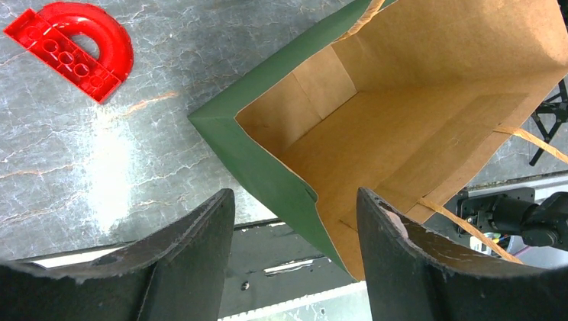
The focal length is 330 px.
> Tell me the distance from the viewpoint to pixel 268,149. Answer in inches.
16.9 in
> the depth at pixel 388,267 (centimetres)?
9.4 cm
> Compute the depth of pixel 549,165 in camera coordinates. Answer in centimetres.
64.6 cm
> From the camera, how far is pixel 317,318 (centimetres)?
48.5 cm
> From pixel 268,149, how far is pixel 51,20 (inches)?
10.2 in
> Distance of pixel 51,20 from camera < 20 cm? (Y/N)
N
